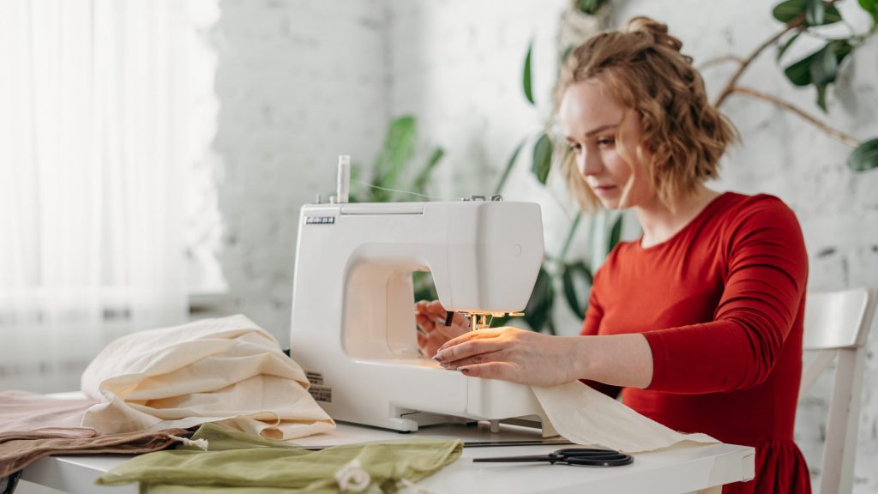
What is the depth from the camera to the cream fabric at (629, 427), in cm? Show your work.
Edges: (531, 389), (719, 443)
Actual size parallel to the image plane ≈ 28.5 cm
Size in pixels = √((719 − 531)² + (443 − 389)²) = 196 px
Focal length ≈ 870 px
Depth = focal length × actual size / size in pixels = 870 × 28.5 / 196 = 126.5 cm
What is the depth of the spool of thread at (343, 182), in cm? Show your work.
Edges: (345, 154), (342, 203)
Actual size parallel to the image plane ≈ 9.1 cm
Size in pixels = √((345 − 342)² + (203 − 154)²) = 49 px
Depth = focal length × actual size / size in pixels = 870 × 9.1 / 49 = 161.6 cm
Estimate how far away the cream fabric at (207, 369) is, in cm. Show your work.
Edges: (84, 413), (334, 423)
Actual size parallel to the image plane ≈ 39.1 cm
Size in pixels = √((334 − 84)² + (423 − 413)²) = 250 px
Depth = focal length × actual size / size in pixels = 870 × 39.1 / 250 = 136.1 cm
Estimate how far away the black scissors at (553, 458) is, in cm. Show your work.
Edges: (474, 459), (633, 459)
Actual size parallel to the image plane ≈ 20.7 cm
Size in pixels = 633 − 474 = 159 px
Depth = focal length × actual size / size in pixels = 870 × 20.7 / 159 = 113.3 cm
